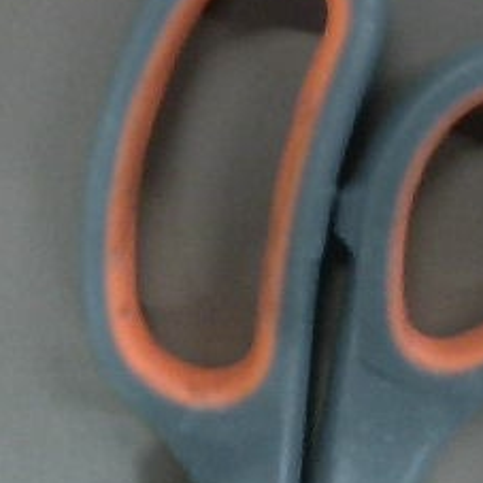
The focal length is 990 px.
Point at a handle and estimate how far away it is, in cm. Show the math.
Location: (232, 418)
Opposite edges: (84, 242), (315, 281)
Size in the image = √((315 − 84)² + (281 − 242)²) = 234 px
Physical size ≈ 3.4 cm
Depth = focal length × physical size ÷ size in the image = 990 × 3.4 ÷ 234 = 14.4 cm
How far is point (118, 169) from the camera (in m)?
0.140
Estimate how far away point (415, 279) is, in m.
0.147
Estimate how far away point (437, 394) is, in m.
0.140
